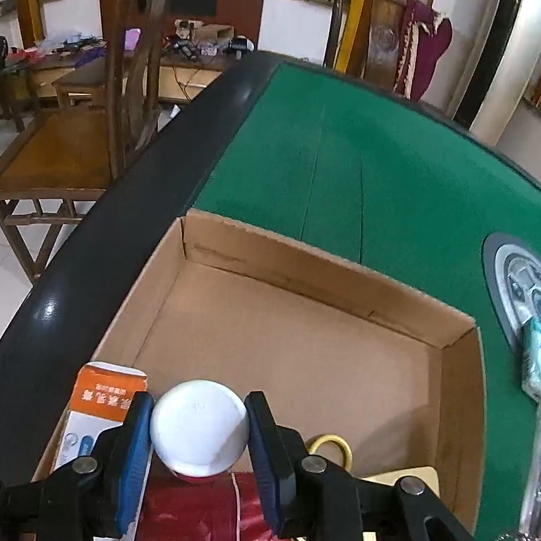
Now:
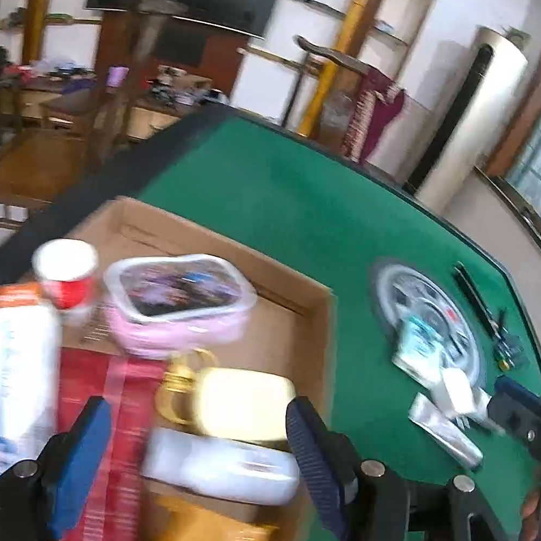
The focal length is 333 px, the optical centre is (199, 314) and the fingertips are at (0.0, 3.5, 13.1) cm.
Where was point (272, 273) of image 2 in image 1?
[410, 304]
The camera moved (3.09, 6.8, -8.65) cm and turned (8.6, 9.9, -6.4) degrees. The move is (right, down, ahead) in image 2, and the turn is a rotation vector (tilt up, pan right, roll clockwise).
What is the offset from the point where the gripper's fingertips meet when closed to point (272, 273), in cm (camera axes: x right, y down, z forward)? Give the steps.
Match in image 1: (410, 304)
Lens distortion: significant, but it mostly cancels in the depth
With the camera's turn undone = (410, 304) rotated by (-8.6, -9.9, 6.4) degrees = (336, 372)
Disparity in y = 372 - 273 = 99 px
Pixels from centre = 372 - 314 = 58 px
Depth = (focal length * move down - pixels from centre * move ahead) / disparity = (333 * 6.8 - 58 * (-8.65)) / 99 = (2264.4 - (-501.7)) / 99 = 2766.1 / 99 = 27.9 cm
Right of the camera ≈ 6.3 cm
Down from the camera ≈ -3.5 cm
Offset = (right, down, depth) - fingertips = (6.3, -3.5, 27.9) - (0.0, 3.5, 13.1) = (6.3, -7.0, 14.8) cm
Between the fingers? no
